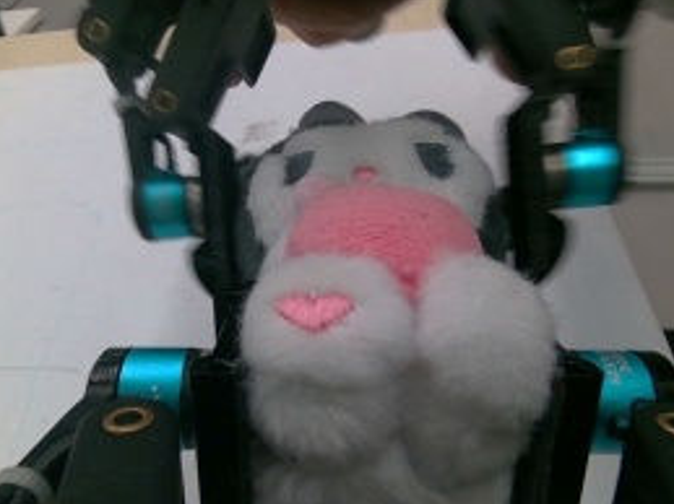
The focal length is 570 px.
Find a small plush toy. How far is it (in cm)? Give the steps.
Pixel: (402, 341)
Opposite edges: (243, 344), (552, 344)
Apparent span = 552 − 243 = 309 px
Real span ≈ 3.9 cm
Depth = focal length × real span / apparent span = 570 × 3.9 / 309 = 7.2 cm
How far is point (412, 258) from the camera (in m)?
0.08
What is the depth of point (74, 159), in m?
0.40
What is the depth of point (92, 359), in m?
0.29
